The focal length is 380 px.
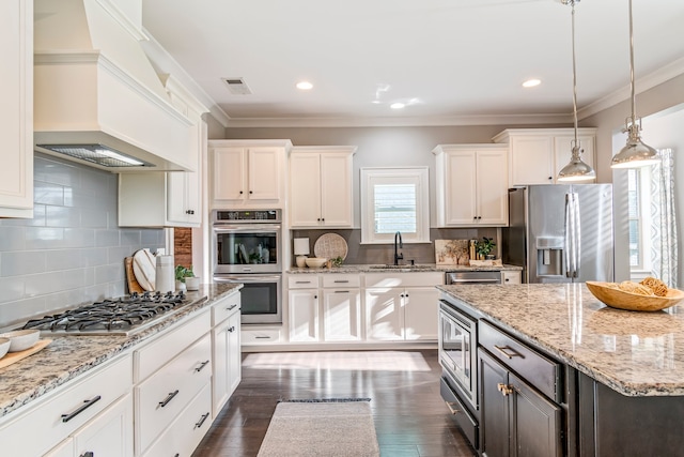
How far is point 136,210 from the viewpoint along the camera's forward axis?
248cm

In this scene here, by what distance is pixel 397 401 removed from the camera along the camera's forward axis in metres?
2.94

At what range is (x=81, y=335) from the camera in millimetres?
1547

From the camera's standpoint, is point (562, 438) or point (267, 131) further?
point (267, 131)

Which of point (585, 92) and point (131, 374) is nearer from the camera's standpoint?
point (131, 374)

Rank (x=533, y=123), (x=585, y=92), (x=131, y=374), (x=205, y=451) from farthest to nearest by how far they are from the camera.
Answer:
(x=533, y=123)
(x=585, y=92)
(x=205, y=451)
(x=131, y=374)

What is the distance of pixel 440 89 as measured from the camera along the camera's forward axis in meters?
3.83

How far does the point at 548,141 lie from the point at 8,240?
15.7 ft

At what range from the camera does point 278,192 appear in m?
4.16

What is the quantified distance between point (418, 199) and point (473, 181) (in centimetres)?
70

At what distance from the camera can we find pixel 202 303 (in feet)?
7.47

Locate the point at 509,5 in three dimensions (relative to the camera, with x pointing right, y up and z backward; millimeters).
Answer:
(1079, 1434, -2420)

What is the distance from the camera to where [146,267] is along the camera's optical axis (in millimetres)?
2666

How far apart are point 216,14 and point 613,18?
8.83 feet

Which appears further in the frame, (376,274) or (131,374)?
(376,274)

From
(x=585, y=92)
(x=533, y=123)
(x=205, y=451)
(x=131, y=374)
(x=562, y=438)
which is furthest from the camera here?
(x=533, y=123)

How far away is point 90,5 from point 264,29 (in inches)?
48.9

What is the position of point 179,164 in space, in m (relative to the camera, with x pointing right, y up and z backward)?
(-0.98, 0.39, -2.25)

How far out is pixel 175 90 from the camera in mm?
2510

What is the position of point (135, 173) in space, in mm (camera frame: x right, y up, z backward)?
(-1357, 358, -2463)

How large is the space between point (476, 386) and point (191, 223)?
2.27 meters

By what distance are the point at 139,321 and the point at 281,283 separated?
242cm

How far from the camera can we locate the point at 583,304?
6.62 feet
